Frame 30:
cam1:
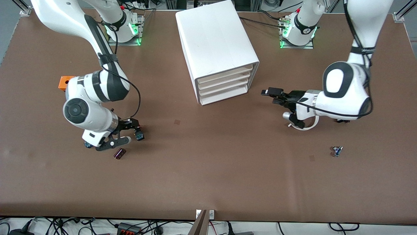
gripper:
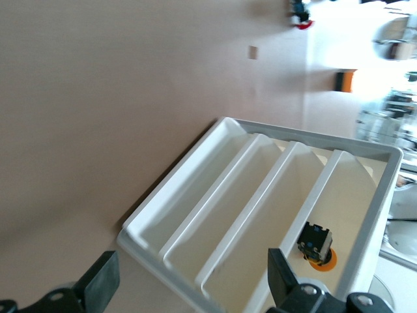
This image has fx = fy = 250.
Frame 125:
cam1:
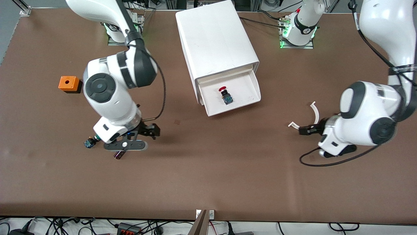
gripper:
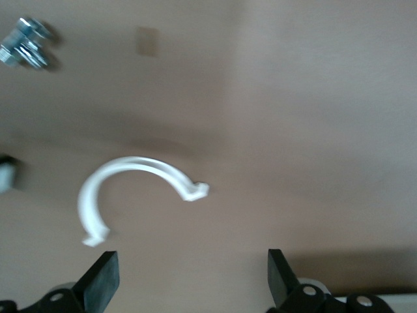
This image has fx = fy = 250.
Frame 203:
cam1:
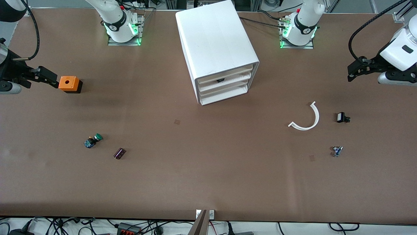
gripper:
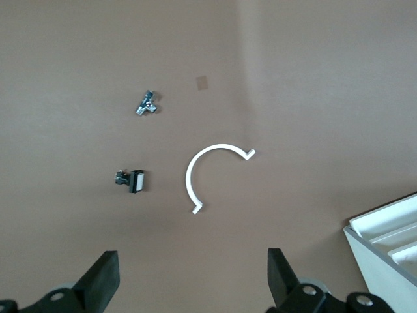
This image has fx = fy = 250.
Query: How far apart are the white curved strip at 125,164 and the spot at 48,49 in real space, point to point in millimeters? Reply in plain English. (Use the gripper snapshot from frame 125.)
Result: From the white curved strip at 125,164 to the spot at 48,49 it is 159 mm.
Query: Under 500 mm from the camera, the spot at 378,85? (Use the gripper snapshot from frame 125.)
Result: yes
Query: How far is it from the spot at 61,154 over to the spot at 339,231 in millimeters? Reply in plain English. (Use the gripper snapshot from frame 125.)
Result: The spot at 61,154 and the spot at 339,231 are 423 mm apart.
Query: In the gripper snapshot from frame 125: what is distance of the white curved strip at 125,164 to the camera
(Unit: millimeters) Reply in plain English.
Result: Looking through the camera, the white curved strip at 125,164 is about 332 mm away.
